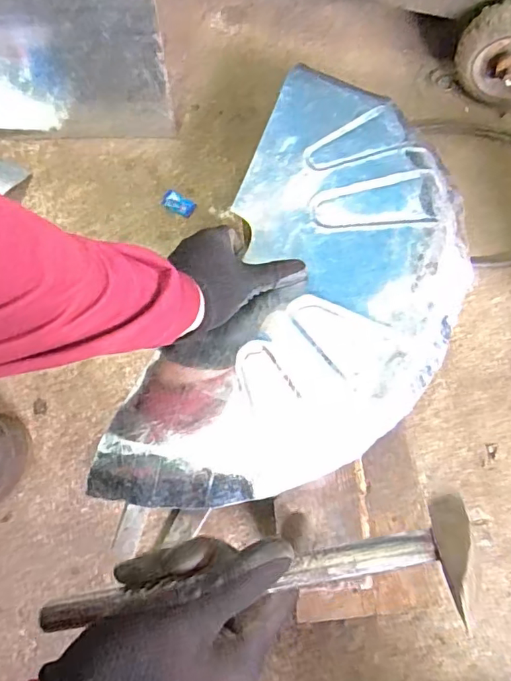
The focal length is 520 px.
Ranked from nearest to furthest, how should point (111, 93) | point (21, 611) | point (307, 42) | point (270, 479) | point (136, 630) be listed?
1. point (136, 630)
2. point (270, 479)
3. point (21, 611)
4. point (111, 93)
5. point (307, 42)

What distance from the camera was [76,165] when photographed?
2.509 ft

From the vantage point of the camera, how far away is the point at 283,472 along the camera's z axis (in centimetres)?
44.3

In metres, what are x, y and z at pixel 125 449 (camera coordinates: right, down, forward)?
(-0.114, 0.096, 0.454)

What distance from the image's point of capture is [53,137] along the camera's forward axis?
77.2 centimetres

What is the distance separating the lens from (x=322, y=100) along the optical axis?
605 mm

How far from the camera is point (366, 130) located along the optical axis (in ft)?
1.903

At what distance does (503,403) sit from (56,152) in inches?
28.07

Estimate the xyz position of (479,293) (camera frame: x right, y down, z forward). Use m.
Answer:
(0.285, -0.060, 0.656)

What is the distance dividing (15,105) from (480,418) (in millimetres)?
977

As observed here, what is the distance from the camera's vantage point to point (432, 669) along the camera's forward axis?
539mm

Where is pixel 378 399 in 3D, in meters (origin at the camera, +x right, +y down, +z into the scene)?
(0.109, 0.052, 0.459)

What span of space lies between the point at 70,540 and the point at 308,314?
0.377m

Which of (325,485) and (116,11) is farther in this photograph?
(116,11)

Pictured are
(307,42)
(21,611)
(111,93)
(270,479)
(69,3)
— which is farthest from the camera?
(307,42)

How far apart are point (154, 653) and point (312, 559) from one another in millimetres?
96

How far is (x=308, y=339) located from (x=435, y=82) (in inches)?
19.69

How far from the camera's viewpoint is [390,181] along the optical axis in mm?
555

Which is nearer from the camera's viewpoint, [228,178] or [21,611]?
[21,611]

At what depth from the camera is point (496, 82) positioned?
0.702m

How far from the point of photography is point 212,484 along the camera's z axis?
44.4cm

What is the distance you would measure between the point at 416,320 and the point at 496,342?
21.2cm

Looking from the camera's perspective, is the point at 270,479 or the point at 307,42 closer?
the point at 270,479
